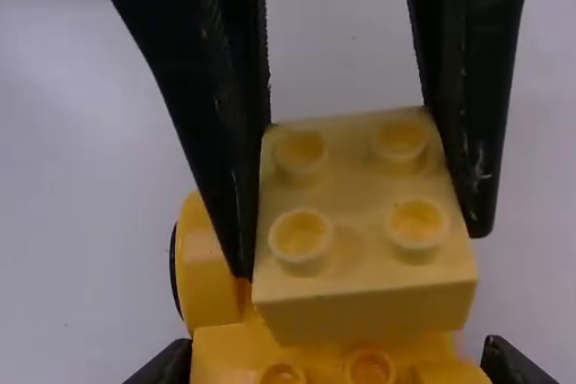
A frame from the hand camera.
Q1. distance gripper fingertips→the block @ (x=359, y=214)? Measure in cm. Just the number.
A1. 4.0

